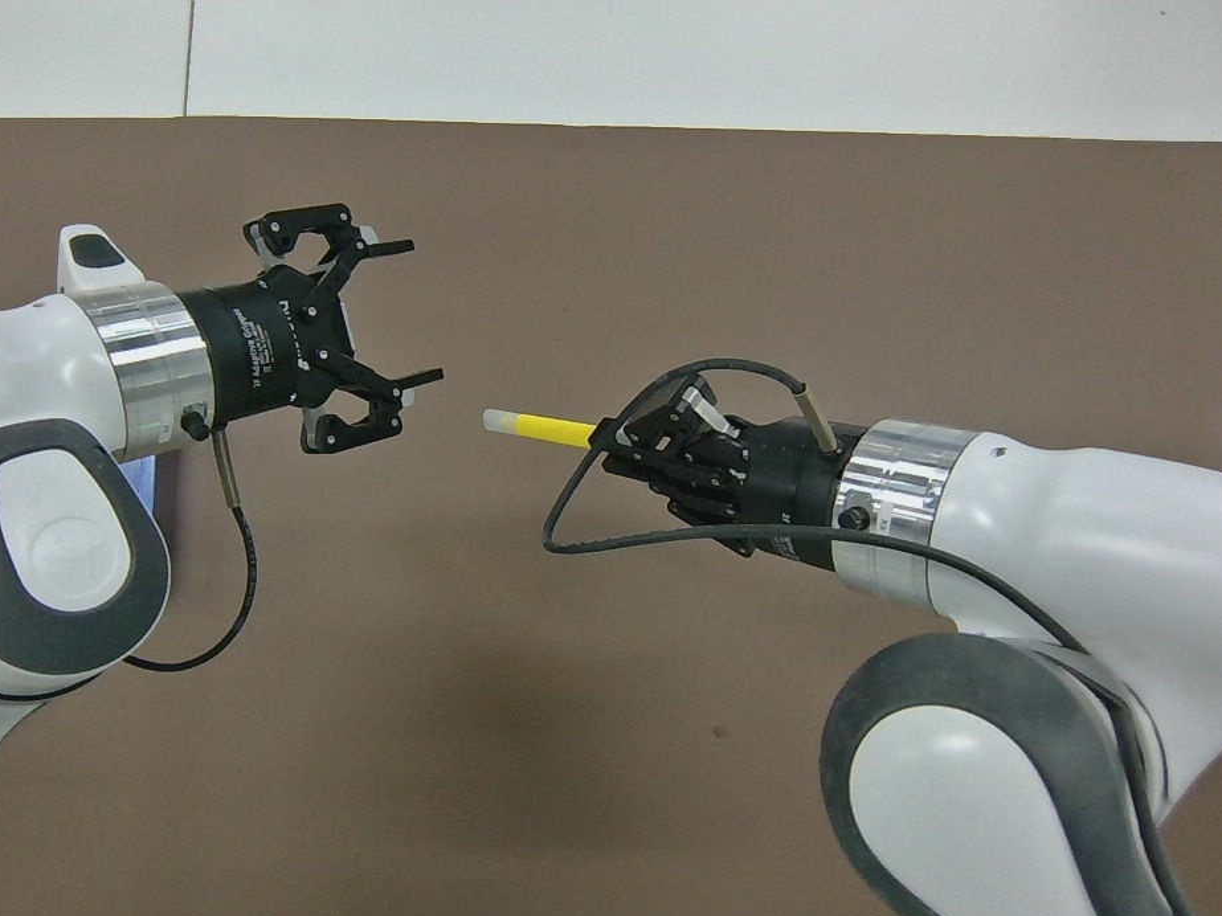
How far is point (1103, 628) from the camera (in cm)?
35.2
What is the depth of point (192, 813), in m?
0.83
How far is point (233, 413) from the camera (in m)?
0.50
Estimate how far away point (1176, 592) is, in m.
0.33
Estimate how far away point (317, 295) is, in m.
0.54
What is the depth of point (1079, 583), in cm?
35.3
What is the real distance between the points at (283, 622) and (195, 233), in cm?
39.9
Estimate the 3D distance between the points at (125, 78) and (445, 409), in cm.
48.4
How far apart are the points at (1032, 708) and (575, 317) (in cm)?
67.1
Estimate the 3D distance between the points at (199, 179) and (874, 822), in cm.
88.4
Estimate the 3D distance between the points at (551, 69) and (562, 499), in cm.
45.0
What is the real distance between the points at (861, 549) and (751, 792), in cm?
50.2
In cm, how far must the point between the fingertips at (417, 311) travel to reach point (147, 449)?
21.2
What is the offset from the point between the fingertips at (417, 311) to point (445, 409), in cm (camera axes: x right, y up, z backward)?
-1.7, -4.6, -27.8
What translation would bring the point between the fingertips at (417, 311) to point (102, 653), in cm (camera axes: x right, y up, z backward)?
-10.4, -18.9, 21.4
